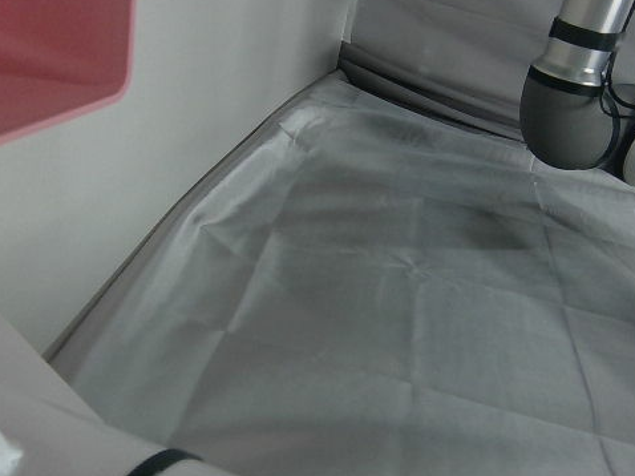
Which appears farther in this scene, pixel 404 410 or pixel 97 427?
pixel 404 410

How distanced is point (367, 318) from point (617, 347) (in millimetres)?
298

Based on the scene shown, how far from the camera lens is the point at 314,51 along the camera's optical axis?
1090mm

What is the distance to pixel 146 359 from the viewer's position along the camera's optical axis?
54.3cm

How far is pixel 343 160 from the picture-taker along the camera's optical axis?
980mm

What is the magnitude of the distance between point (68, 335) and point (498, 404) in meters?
0.404

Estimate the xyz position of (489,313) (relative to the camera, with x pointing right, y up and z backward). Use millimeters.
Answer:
(200, -87, -725)

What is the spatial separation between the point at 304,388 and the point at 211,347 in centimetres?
9.5

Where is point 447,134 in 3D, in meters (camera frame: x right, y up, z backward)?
(0.251, 0.200, -1.191)

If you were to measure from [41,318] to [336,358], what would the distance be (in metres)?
0.271

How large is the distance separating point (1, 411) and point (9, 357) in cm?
10.0

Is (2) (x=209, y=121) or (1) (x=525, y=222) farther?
(1) (x=525, y=222)

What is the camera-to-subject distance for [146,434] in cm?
48.5

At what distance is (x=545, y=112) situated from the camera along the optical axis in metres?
0.794

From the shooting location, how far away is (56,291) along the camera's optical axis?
49.4 cm

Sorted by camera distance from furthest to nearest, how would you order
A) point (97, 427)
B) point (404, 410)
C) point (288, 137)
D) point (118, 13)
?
point (288, 137) → point (404, 410) → point (118, 13) → point (97, 427)

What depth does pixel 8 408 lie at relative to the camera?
21.6 centimetres

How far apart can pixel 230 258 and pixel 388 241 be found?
228mm

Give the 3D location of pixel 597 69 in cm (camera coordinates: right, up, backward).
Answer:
(34.2, 20.6, -75.3)

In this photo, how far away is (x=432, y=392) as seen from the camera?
593 millimetres

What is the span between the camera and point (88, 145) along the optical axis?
1.556 ft

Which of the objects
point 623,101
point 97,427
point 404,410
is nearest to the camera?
point 97,427

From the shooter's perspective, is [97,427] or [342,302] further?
[342,302]
